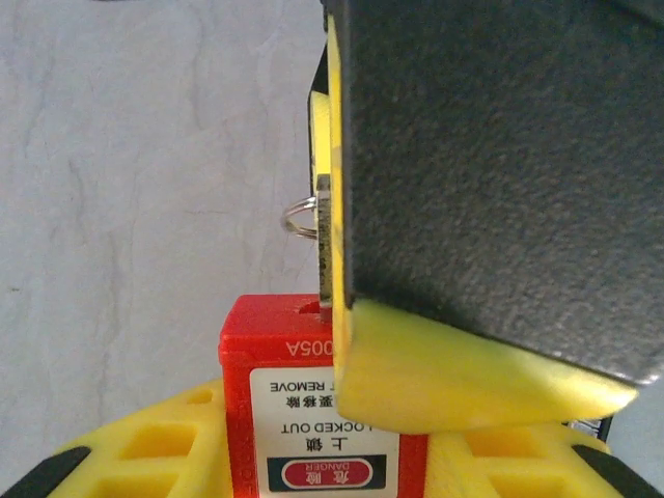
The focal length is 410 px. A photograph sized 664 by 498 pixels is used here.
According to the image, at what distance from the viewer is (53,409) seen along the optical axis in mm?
286

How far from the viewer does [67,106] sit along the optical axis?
15.80 inches

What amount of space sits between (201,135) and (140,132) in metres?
0.062

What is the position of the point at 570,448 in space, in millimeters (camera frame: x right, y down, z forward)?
(38, 31, 63)

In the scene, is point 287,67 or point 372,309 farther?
point 287,67

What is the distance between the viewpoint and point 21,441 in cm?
28.1

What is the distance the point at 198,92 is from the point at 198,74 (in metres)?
0.024

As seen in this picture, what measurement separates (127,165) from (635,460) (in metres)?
0.421

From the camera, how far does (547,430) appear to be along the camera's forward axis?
70 millimetres

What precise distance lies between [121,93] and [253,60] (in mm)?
134

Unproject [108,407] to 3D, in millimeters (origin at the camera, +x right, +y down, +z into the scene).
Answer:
(-151, 109, 281)

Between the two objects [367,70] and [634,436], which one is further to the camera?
[634,436]

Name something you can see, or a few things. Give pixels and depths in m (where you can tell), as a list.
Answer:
- key [326, 238]
- padlock [312, 414]: 0.072 m

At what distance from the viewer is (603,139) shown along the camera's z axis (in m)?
0.039

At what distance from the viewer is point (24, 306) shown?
0.321m

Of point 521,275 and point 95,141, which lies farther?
point 95,141

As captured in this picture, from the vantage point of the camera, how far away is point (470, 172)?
0.136ft

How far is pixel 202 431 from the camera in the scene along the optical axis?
6.9 centimetres
